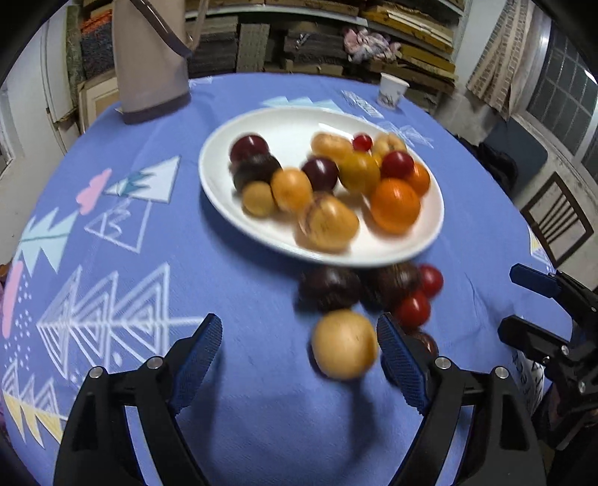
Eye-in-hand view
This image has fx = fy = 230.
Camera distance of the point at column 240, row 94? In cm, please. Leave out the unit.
39.4
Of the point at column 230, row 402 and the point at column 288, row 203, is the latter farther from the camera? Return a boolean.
true
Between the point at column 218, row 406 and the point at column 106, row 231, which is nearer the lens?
point at column 218, row 406
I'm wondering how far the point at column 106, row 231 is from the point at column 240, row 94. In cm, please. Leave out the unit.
39.6
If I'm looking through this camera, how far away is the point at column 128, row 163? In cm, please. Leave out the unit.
23.4
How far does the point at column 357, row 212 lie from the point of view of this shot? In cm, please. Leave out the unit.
21.4
